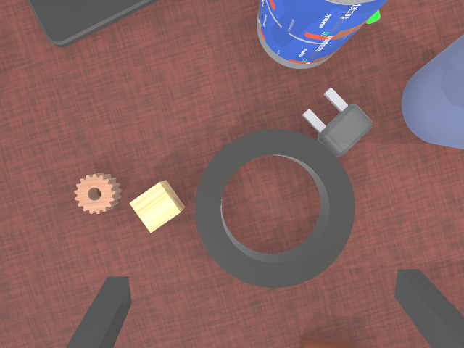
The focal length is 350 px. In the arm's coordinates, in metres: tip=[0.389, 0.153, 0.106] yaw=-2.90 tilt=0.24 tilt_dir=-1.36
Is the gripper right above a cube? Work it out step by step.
Cube: at (157, 205)
Going straight down, the gripper lands at: (245, 218)
Error right in the picture ≈ -0.062 m
Error up in the picture ≈ 0.015 m
Picture right, in the arm's axes = (cos(yaw), sin(yaw)) = (cos(-2.90), sin(-2.90)) = (-0.971, -0.239)
Picture up, in the arm's axes = (-sin(yaw), cos(yaw)) = (0.239, -0.971)
Move = error right * picture right + error up * picture up = -0.062 * (-0.971, -0.239) + 0.015 * (0.239, -0.971) = (0.064, 0.000) m
Target = tip + move = (0.389, 0.153) + (0.064, 0.000) = (0.453, 0.153) m
Distance to move = sqrt(0.064^2 + 0.000^2) = 0.064 m
Lined up (within 0.02 m)? 0.064 >= 0.02, so no
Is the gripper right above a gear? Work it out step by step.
Gear: at (91, 194)
Going straight down, the gripper lands at: (245, 218)
Error right in the picture ≈ -0.113 m
Error up in the picture ≈ 0.023 m
Picture right, in the arm's axes = (cos(yaw), sin(yaw)) = (cos(-2.90), sin(-2.90)) = (-0.971, -0.239)
Picture up, in the arm's axes = (-sin(yaw), cos(yaw)) = (0.239, -0.971)
Move = error right * picture right + error up * picture up = -0.113 * (-0.971, -0.239) + 0.023 * (0.239, -0.971) = (0.115, 0.005) m
Target = tip + move = (0.389, 0.153) + (0.115, 0.005) = (0.504, 0.158) m
Distance to move = sqrt(0.115^2 + 0.005^2) = 0.115 m
Lined up (within 0.02 m)? 0.115 >= 0.02, so no
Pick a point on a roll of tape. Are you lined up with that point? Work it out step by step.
Roll of tape: at (309, 250)
Going straight down, the gripper lands at: (245, 218)
Error right in the picture ≈ 0.043 m
Error up in the picture ≈ -0.019 m
Picture right, in the arm's axes = (cos(yaw), sin(yaw)) = (cos(-2.90), sin(-2.90)) = (-0.971, -0.239)
Picture up, in the arm's axes = (-sin(yaw), cos(yaw)) = (0.239, -0.971)
Move = error right * picture right + error up * picture up = 0.043 * (-0.971, -0.239) + (-0.019) * (0.239, -0.971) = (-0.046, 0.008) m
Target = tip + move = (0.389, 0.153) + (-0.046, 0.008) = (0.343, 0.161) m
Distance to move = sqrt((-0.046)^2 + 0.008^2) = 0.047 m
Lined up (within 0.02 m)? 0.047 >= 0.02, so no
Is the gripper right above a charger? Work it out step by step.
Charger: at (340, 125)
Going straight down, the gripper lands at: (245, 218)
Error right in the picture ≈ 0.068 m
Error up in the picture ≈ 0.068 m
Picture right, in the arm's axes = (cos(yaw), sin(yaw)) = (cos(-2.90), sin(-2.90)) = (-0.971, -0.239)
Picture up, in the arm's axes = (-sin(yaw), cos(yaw)) = (0.239, -0.971)
Move = error right * picture right + error up * picture up = 0.068 * (-0.971, -0.239) + 0.068 * (0.239, -0.971) = (-0.050, -0.082) m
Target = tip + move = (0.389, 0.153) + (-0.050, -0.082) = (0.339, 0.071) m
Distance to move = sqrt((-0.050)^2 + (-0.082)^2) = 0.096 m
Lined up (within 0.02 m)? 0.096 >= 0.02, so no
